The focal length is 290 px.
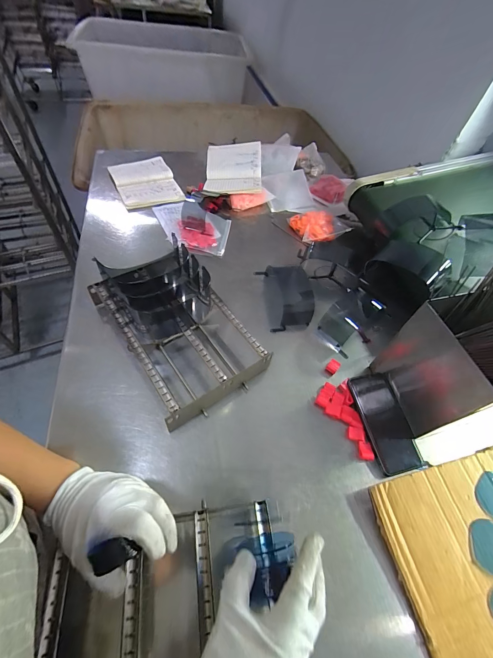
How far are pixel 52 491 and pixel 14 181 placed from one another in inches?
55.19

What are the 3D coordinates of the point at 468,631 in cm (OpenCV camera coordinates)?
(27.6, 37.6, 35.8)

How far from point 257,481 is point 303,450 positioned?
0.304 ft

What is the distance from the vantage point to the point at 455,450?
505mm

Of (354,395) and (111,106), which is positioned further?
(111,106)

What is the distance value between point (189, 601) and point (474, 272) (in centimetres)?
94.8

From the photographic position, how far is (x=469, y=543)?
40.8 cm

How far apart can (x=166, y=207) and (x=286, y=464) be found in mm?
702

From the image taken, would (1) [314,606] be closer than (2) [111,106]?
Yes

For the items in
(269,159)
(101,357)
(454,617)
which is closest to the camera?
(454,617)

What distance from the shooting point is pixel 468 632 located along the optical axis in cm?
35.8

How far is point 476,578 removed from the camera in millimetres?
390

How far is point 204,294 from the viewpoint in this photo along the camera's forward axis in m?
0.57

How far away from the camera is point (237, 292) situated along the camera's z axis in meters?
0.65

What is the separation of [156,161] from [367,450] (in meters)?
0.97

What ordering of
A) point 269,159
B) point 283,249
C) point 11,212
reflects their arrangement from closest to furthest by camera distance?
point 283,249 → point 269,159 → point 11,212

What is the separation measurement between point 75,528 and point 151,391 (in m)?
0.23

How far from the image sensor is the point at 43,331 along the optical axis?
1.46 m

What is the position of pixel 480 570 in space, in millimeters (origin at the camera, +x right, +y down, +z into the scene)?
(320, 331, 395)

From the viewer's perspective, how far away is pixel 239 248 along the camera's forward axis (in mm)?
754

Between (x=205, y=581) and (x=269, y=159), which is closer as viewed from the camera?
(x=205, y=581)

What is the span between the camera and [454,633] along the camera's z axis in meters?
0.36

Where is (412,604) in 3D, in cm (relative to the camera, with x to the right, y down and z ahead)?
(21.4, 35.5, 37.2)
